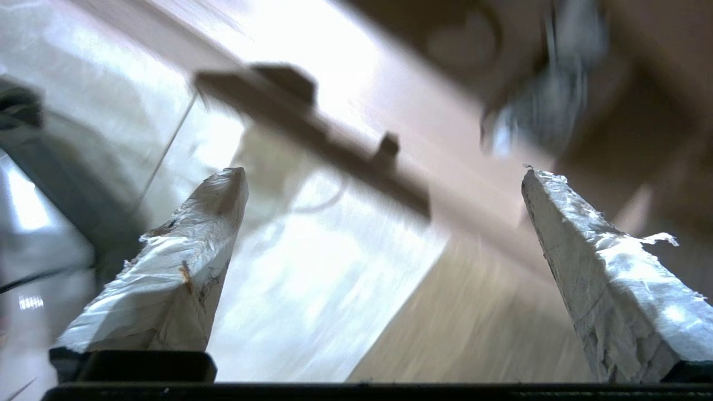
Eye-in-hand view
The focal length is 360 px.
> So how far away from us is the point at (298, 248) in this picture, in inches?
27.6 in
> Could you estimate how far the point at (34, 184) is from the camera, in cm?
38.7 cm
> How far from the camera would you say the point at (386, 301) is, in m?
0.781 m
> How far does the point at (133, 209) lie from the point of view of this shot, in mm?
611 mm
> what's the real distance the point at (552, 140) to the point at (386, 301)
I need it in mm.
501 mm
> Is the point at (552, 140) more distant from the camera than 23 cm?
Yes
